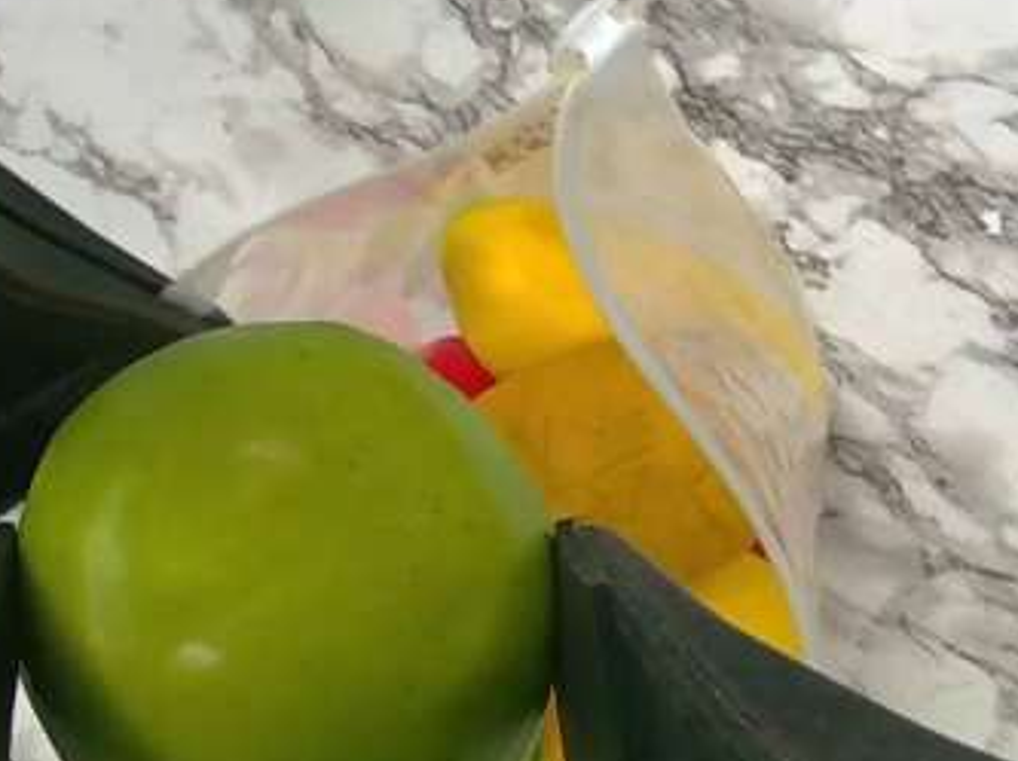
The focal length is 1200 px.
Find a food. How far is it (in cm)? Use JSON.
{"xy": [291, 551], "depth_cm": 12.5}
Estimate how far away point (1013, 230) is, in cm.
39.8
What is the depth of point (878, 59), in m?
0.43
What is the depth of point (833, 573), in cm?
39.9
